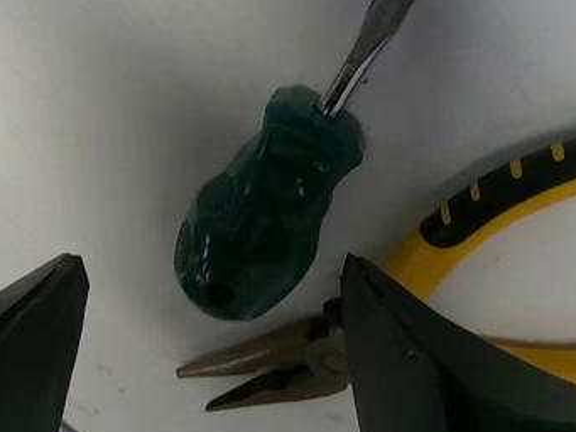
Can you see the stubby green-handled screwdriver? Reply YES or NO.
YES.
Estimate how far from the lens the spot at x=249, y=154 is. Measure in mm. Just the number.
154
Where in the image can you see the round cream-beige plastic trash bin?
Round cream-beige plastic trash bin not found.
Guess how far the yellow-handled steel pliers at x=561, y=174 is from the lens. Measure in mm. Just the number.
146
